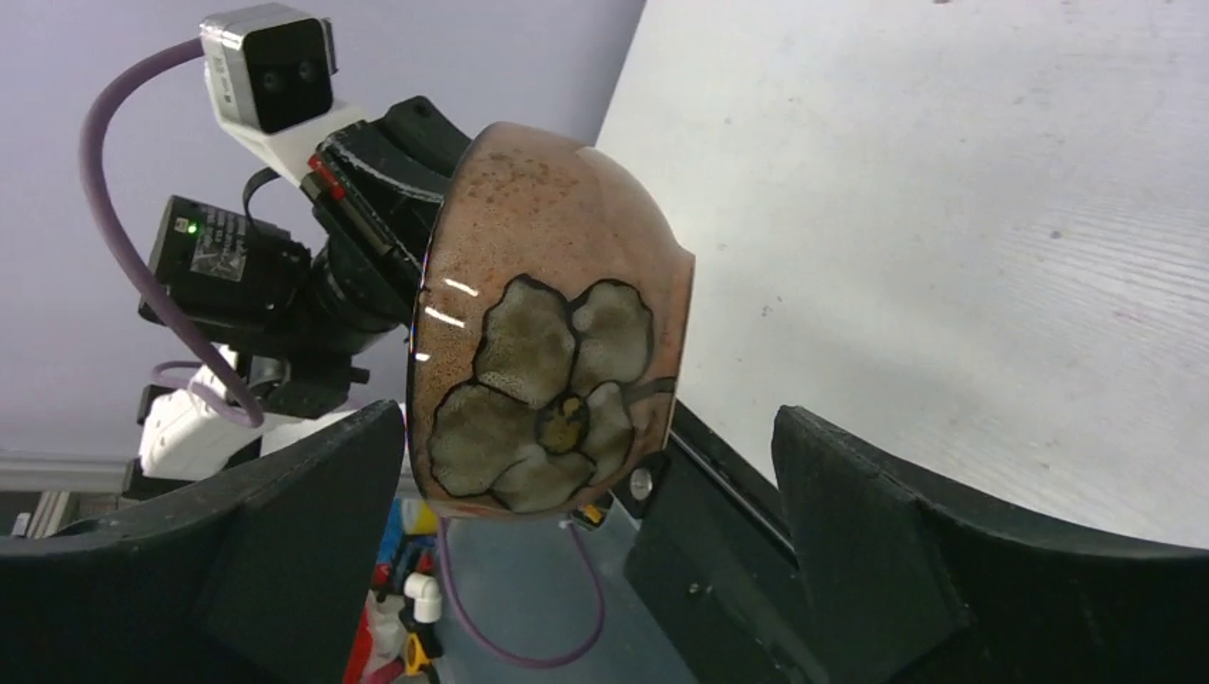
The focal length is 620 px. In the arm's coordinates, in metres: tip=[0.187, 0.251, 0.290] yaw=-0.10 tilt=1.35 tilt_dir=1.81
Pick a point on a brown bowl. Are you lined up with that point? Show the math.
Brown bowl: pixel (552, 302)
Spot straight below the gripper: (1073, 471)
Gap right in the picture ≈ 0.000 m
Gap up in the picture ≈ 0.027 m
Picture right, in the arm's axes = (cos(yaw), sin(yaw)) = (cos(-0.10), sin(-0.10)) = (0.995, -0.100)
Picture up, in the arm's axes = (-sin(yaw), cos(yaw)) = (0.100, 0.995)
Move = gap right × picture right + gap up × picture up = 0.000 × (0.995, -0.100) + 0.027 × (0.100, 0.995) = (0.003, 0.027) m
Target = tip + move = (0.187, 0.251) + (0.003, 0.027) = (0.190, 0.278) m
Length of the move = √(0.003² + 0.027²) = 0.027 m
Lined up (within 0.02 m)? 0.027 ≥ 0.02, so no
